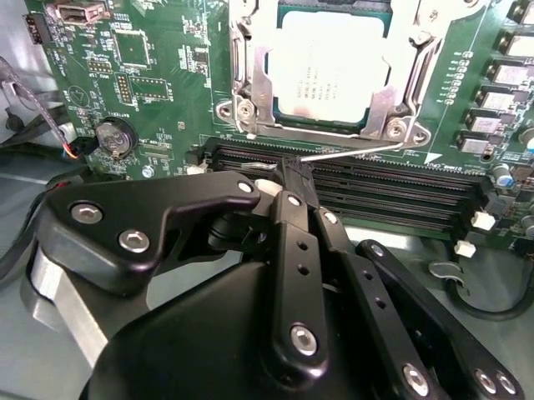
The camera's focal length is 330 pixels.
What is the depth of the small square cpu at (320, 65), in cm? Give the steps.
Real span ≈ 4.8 cm
Edges: (268, 61), (384, 71)
Apparent span = sqrt((384 - 268)^2 + (71 - 61)^2) = 116 px
Distance from the camera = focal length * real span / apparent span = 330 * 4.8 / 116 = 13.7 cm
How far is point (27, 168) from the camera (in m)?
0.231
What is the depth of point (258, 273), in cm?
8.5
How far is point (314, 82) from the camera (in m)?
0.139
